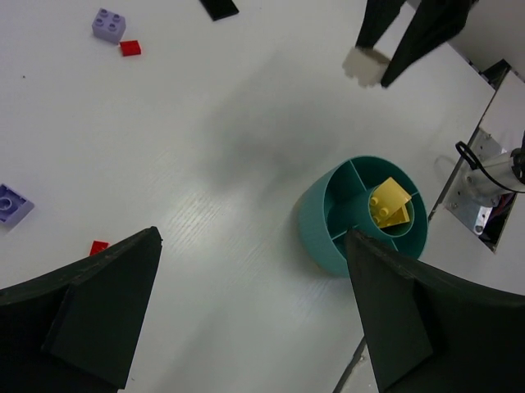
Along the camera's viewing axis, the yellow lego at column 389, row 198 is 35 cm out.
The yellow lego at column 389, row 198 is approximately 4 cm in width.
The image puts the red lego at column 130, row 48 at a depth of 43 cm.
